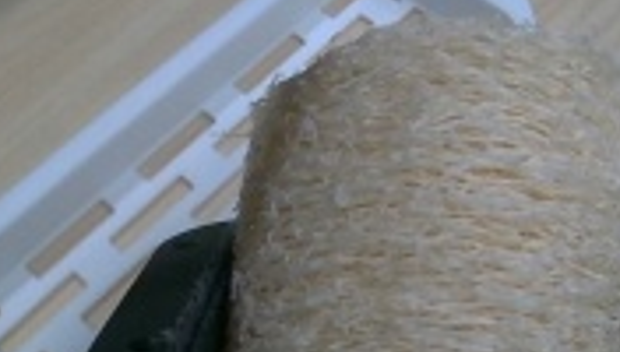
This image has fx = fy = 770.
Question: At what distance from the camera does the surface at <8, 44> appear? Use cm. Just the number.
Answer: 20.3

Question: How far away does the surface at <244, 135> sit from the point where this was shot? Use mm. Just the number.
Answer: 183

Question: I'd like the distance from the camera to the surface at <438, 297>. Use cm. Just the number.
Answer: 6.0

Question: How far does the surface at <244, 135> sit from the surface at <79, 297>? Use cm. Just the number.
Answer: 5.2

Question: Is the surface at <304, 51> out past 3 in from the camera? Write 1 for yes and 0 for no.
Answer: 1

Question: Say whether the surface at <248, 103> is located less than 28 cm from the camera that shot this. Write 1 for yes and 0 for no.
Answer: 1

